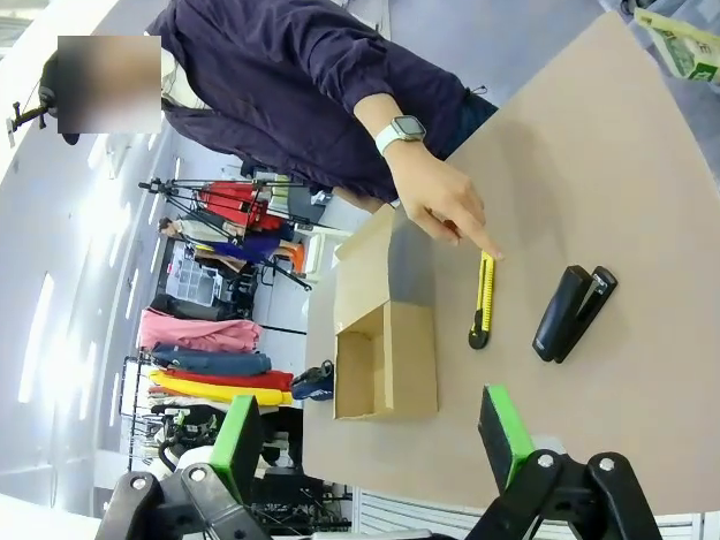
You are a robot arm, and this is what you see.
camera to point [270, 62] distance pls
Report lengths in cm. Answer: That's 68.7 cm.
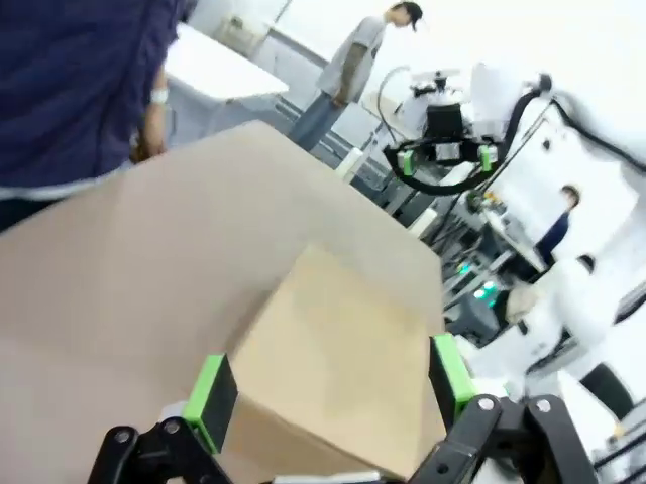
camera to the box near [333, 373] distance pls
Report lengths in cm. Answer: That's 31.2 cm.
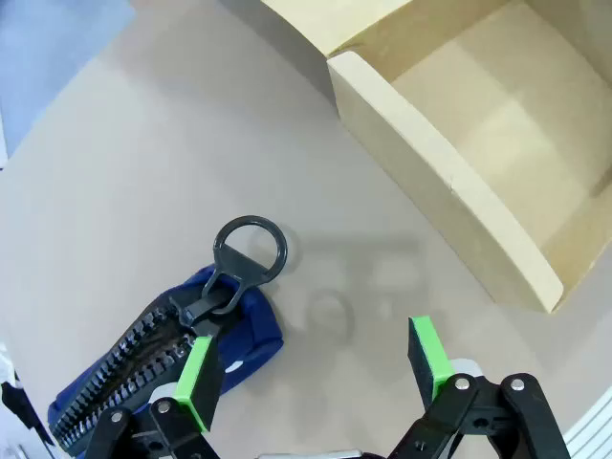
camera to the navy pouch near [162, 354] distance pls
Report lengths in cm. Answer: That's 16.6 cm.
